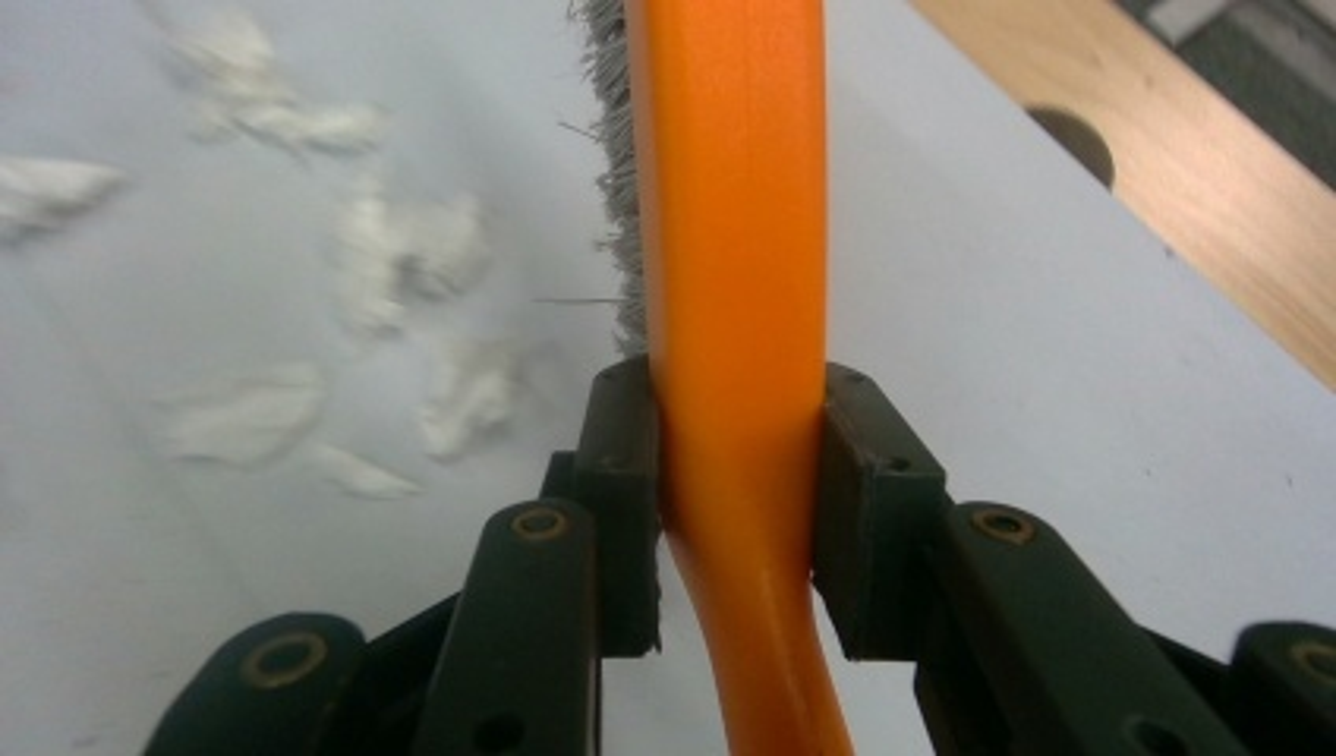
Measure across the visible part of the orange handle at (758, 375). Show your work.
Actual size ≈ 2.1 cm
Edges: (656, 379), (820, 373)
Size in pixels = √((820 - 656)² + (379 - 373)²) = 164 px
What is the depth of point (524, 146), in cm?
23.0
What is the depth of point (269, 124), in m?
0.221
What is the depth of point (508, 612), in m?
0.058
